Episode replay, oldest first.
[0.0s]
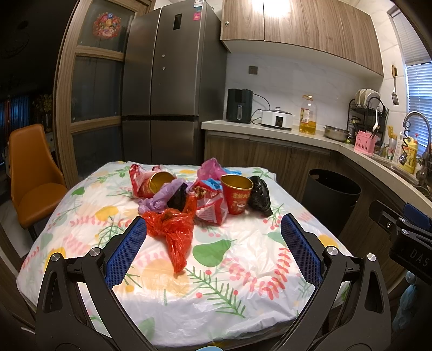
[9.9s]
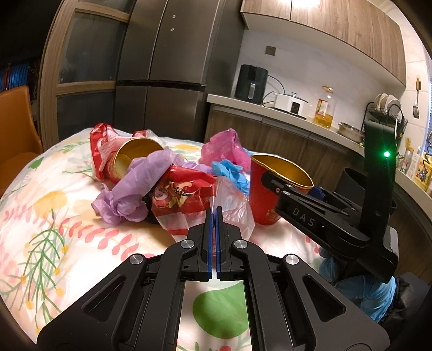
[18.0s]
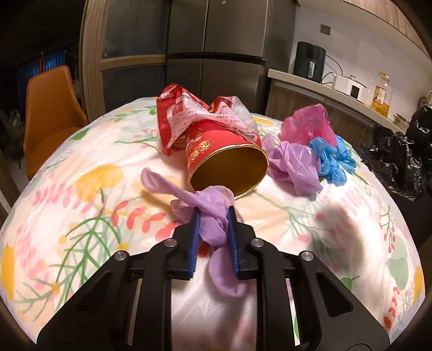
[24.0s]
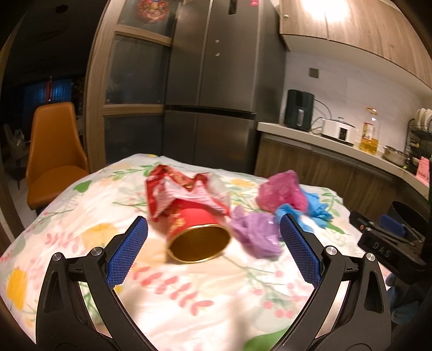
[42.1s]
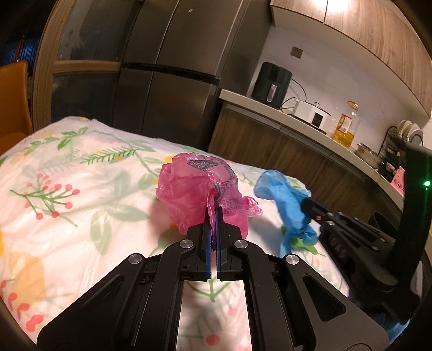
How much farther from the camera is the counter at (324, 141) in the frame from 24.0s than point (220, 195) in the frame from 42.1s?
597 millimeters
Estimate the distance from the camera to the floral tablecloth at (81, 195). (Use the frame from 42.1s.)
158 millimeters
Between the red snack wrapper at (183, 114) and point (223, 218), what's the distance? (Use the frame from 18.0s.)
113 millimeters
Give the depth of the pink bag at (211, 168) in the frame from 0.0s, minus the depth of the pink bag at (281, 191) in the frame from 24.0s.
197 millimeters
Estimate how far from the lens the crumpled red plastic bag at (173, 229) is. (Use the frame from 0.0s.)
264 millimeters
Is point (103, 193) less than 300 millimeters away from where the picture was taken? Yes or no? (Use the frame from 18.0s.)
yes
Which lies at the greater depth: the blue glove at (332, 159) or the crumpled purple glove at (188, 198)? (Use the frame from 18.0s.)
the blue glove
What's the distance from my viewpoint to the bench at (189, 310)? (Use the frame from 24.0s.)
121 millimeters
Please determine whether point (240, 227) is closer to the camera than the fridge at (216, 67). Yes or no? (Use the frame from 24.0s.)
yes
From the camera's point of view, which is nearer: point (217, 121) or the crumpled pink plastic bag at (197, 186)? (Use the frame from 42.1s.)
the crumpled pink plastic bag at (197, 186)
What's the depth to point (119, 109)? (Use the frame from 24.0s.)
918 millimeters
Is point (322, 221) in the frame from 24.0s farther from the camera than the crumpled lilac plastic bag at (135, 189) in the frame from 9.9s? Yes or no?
yes
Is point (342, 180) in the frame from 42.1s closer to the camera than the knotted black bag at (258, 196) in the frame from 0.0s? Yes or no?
no
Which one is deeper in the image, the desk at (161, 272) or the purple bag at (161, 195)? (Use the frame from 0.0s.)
the purple bag
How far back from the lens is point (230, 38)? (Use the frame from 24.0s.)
725 millimeters
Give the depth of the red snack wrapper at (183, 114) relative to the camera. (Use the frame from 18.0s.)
161 millimeters
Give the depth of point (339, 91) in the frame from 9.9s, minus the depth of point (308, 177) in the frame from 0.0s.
528 millimeters
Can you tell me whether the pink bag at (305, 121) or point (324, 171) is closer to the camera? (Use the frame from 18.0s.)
point (324, 171)
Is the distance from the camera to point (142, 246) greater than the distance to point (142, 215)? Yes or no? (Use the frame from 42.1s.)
no
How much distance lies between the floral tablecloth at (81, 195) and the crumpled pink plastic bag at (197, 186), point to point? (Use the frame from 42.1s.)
160 millimeters
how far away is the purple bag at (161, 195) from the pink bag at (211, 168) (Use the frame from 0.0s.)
189 millimeters
